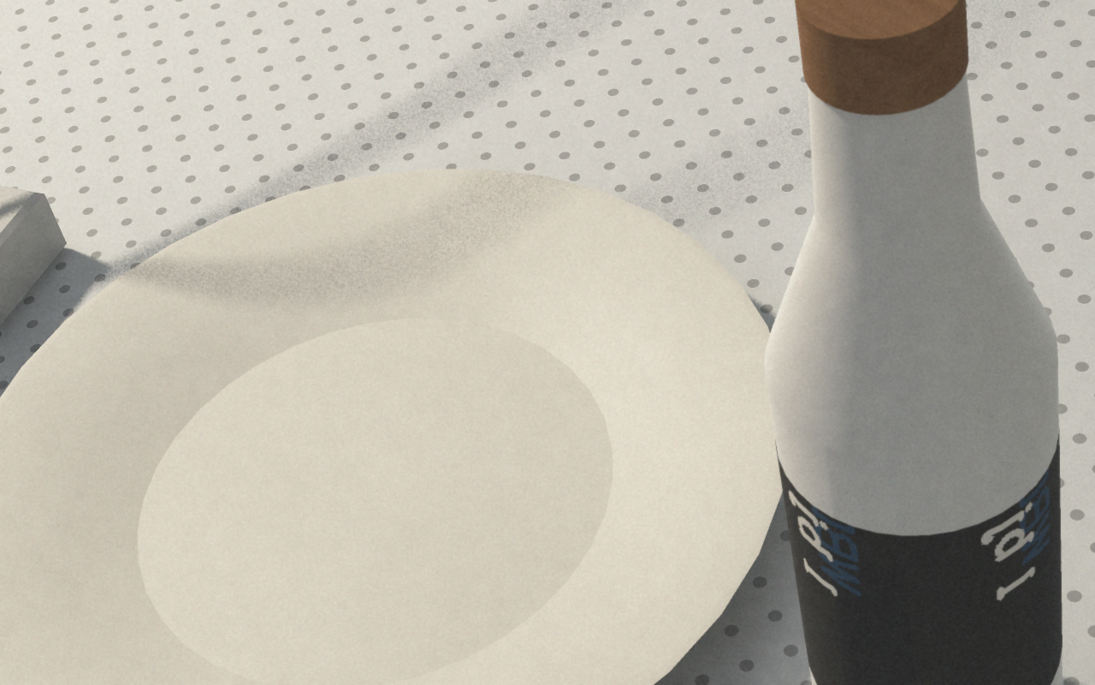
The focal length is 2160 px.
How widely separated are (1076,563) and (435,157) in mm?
273

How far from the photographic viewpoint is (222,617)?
0.606 meters

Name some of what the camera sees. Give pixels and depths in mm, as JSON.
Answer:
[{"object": "bottle", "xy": [913, 377], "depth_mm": 419}]

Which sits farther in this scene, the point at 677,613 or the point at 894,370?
the point at 677,613

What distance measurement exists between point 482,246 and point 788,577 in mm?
161

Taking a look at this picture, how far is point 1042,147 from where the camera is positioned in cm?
69.0

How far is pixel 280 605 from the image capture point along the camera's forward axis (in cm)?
60.6

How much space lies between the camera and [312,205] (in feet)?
2.309

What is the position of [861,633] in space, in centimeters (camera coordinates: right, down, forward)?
(6.9, 6.4, 47.3)

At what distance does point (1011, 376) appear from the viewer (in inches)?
16.73

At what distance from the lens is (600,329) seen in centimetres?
65.5

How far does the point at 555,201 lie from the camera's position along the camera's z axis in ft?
2.245

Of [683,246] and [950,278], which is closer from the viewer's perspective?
[950,278]

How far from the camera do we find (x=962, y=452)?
42.6cm

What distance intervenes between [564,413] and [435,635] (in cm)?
8.5

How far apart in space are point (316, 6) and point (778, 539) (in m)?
0.323

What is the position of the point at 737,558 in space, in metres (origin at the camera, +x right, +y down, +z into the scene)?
(0.050, 0.057, 0.569)

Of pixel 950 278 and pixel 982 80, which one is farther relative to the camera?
pixel 982 80
